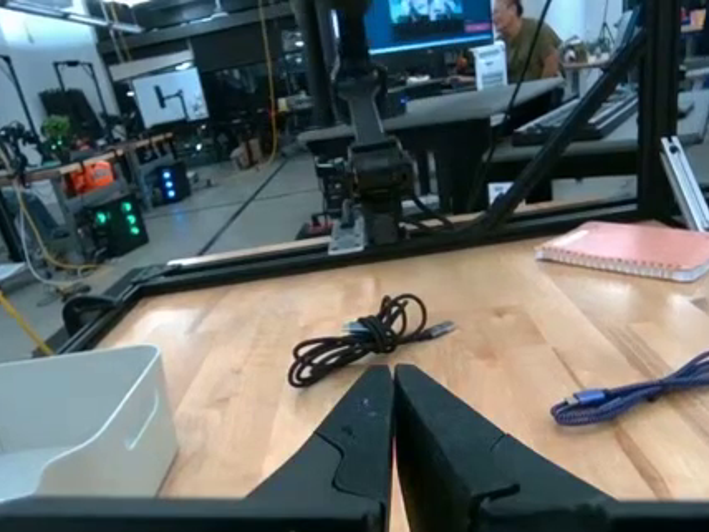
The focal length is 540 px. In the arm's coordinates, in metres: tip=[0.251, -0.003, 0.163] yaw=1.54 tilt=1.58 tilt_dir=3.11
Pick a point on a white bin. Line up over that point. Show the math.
White bin: at (42, 425)
Spot straight below the gripper: below the picture
Gap right in the picture ≈ -0.282 m
Gap up in the picture ≈ 0.277 m
Picture right, in the arm's axes = (cos(yaw), sin(yaw)) = (cos(1.54), sin(1.54)) = (0.031, 1.000)
Picture up, in the arm's axes = (-sin(yaw), cos(yaw)) = (-1.000, 0.031)
Move = gap right * picture right + gap up * picture up = -0.282 * (0.031, 1.000) + 0.277 * (-1.000, 0.031) = (-0.286, -0.273) m
New position = tip + move = (0.251, -0.003) + (-0.286, -0.273) = (-0.035, -0.276) m
Length of the move = sqrt((-0.286)^2 + (-0.273)^2) = 0.395 m
Lined up before moving (within 0.02 m)? 0.395 >= 0.02, so no
